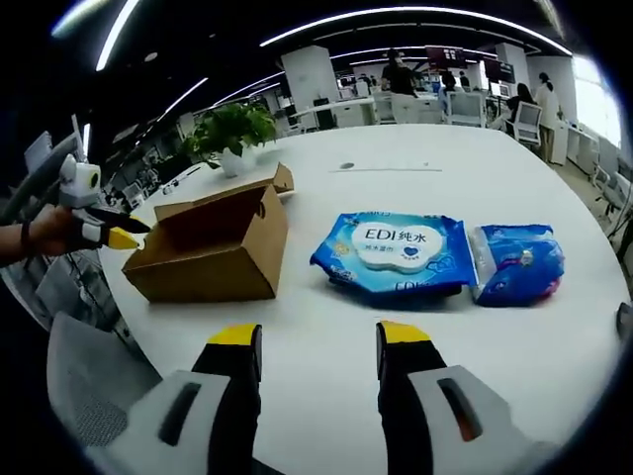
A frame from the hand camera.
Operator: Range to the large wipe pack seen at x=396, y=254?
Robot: 21.6 centimetres
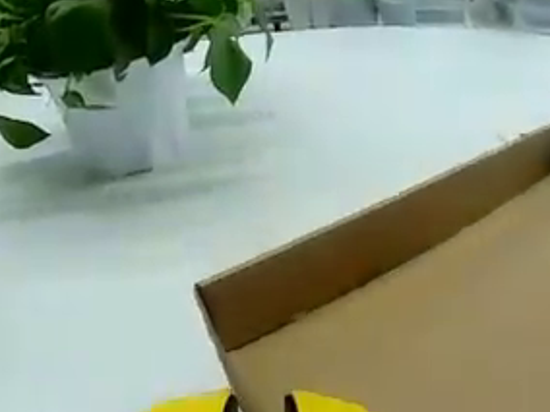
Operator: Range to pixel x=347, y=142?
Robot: 44.6 centimetres
